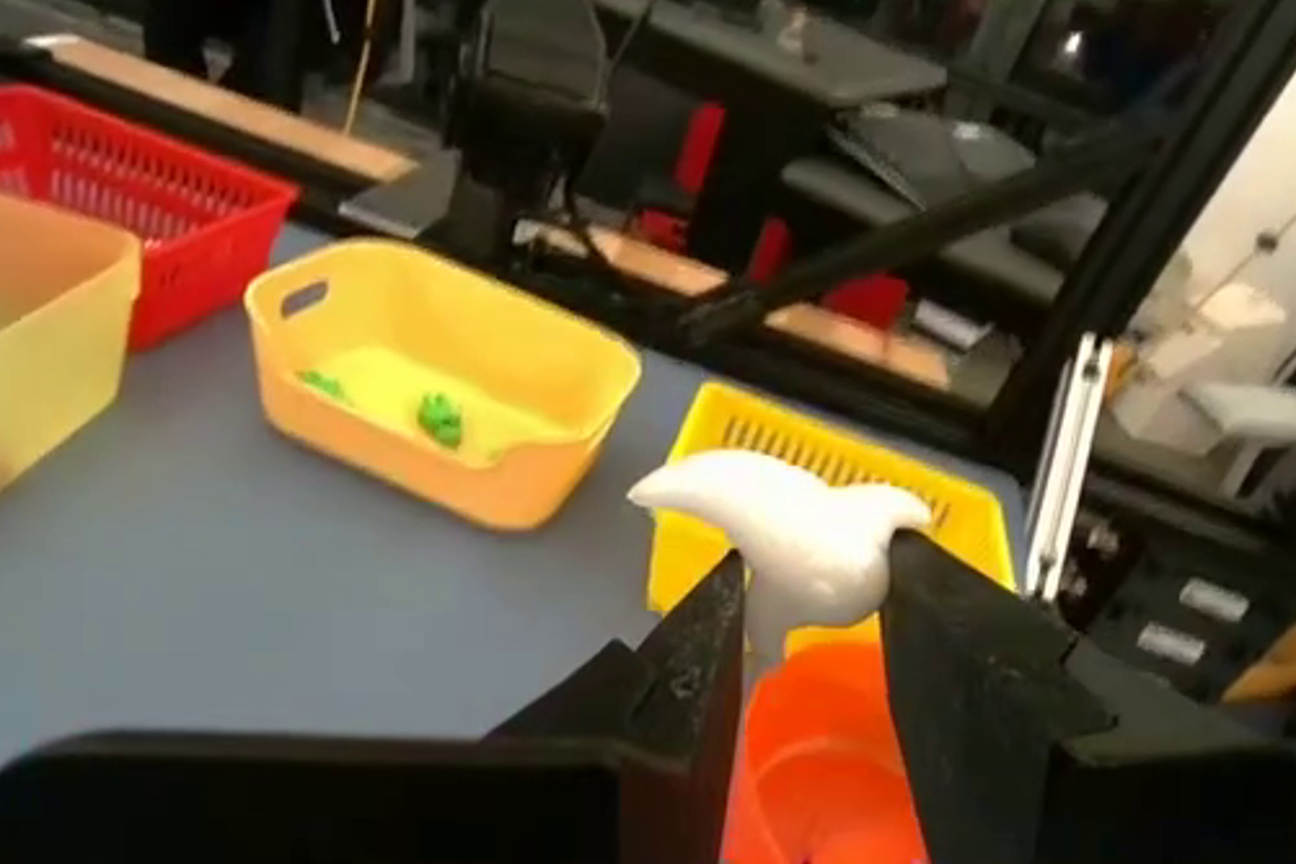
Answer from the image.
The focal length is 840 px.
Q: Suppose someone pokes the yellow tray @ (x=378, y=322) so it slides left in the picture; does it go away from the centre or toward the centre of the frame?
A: away from the centre
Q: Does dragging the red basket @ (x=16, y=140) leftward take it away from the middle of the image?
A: yes
